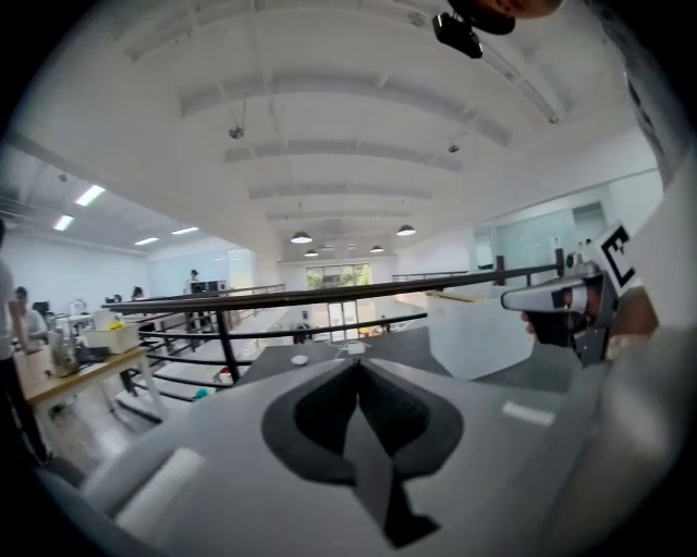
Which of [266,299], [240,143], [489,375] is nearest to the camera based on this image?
[489,375]

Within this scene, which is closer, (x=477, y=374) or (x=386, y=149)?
(x=477, y=374)

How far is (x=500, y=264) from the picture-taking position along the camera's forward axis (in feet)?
9.985

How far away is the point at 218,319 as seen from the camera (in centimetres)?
79.6

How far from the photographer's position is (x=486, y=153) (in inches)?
106.10

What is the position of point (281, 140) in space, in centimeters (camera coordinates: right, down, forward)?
(-141.6, -266.6, 247.5)

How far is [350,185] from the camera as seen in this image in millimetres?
4279

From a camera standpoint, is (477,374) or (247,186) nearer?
(477,374)

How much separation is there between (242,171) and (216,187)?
84.0 cm

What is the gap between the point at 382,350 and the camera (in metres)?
0.649

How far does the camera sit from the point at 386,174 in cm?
391.4

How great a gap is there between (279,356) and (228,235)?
3.859 metres

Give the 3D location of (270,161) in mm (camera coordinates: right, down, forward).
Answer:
(-1851, -2577, 2941)

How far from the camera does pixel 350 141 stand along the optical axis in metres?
2.792

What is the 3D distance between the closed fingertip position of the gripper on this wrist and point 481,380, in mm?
491

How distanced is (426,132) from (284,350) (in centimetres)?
407.3

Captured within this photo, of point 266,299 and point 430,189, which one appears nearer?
point 266,299

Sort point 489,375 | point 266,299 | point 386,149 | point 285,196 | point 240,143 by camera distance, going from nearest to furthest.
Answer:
1. point 489,375
2. point 266,299
3. point 240,143
4. point 386,149
5. point 285,196

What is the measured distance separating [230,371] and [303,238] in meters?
3.825

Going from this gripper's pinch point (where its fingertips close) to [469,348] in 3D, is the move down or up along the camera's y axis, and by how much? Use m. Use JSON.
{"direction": "down", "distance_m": 0.136}

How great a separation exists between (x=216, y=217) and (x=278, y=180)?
1807 millimetres

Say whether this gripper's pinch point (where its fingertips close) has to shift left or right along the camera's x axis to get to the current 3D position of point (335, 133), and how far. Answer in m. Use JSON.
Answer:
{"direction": "left", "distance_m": 0.365}

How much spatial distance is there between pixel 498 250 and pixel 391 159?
4.326 metres

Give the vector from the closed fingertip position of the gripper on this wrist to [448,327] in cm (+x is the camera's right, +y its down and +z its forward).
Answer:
(27.2, 9.7, 33.4)

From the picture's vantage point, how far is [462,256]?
177.57 inches

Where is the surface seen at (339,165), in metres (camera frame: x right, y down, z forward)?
(-0.369, -2.683, 3.463)

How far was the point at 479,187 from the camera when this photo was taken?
3253 millimetres
